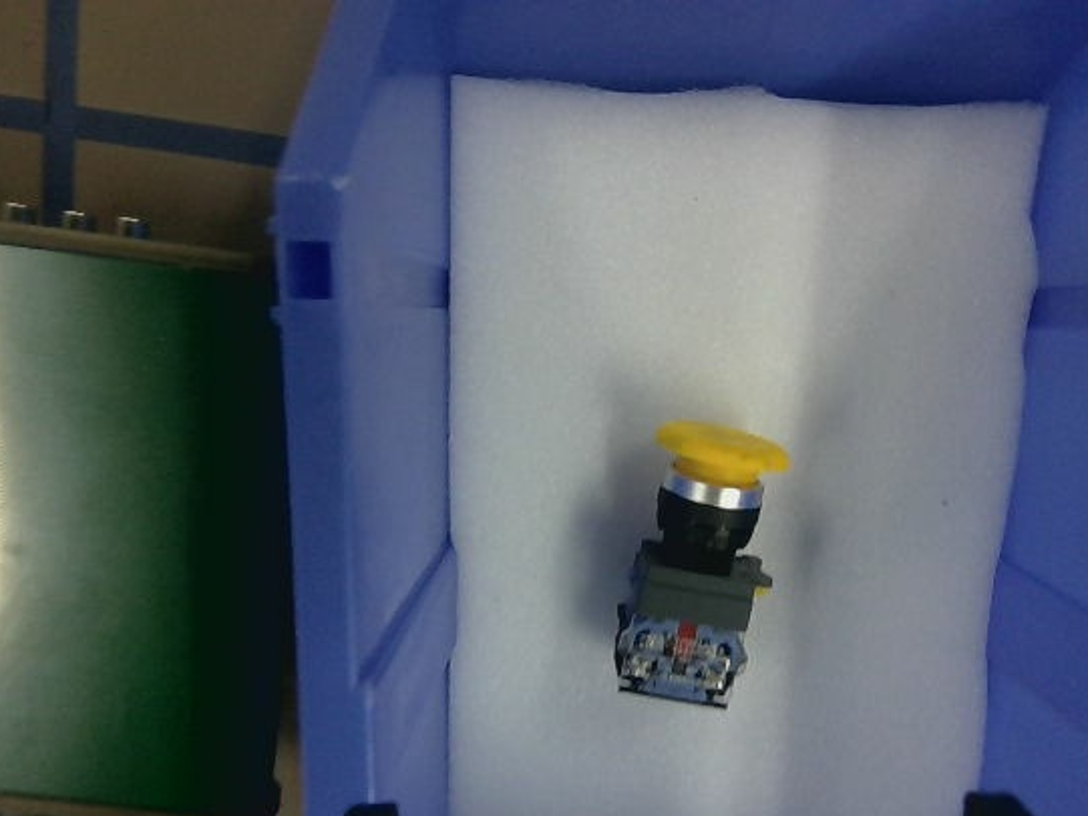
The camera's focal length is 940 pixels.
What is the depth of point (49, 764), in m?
0.256
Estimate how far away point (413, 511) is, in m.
0.233
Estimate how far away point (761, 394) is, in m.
0.284
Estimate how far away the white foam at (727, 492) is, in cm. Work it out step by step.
Physical span ≈ 17.1 cm
Edges: (453, 490), (1006, 496)
Span in the image = √((1006 - 453)² + (496 - 490)²) = 553 px
Depth = focal length · physical span / span in the image = 940 · 17.1 / 553 = 29.1 cm
